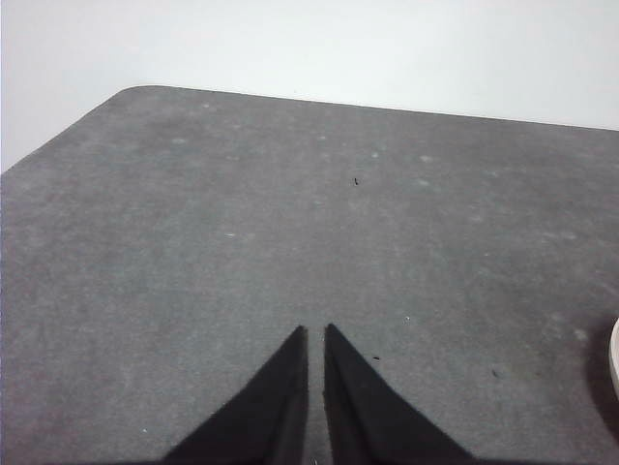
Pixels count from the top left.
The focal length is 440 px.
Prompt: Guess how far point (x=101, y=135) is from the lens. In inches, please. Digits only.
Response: 21.1

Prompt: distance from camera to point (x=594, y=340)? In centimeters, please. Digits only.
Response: 30.9

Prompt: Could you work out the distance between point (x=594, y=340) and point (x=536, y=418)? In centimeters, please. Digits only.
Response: 9.5

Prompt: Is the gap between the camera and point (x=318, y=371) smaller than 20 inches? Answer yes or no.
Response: yes

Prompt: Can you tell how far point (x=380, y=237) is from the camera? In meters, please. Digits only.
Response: 0.397

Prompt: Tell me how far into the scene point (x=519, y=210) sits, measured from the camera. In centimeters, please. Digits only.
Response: 46.4

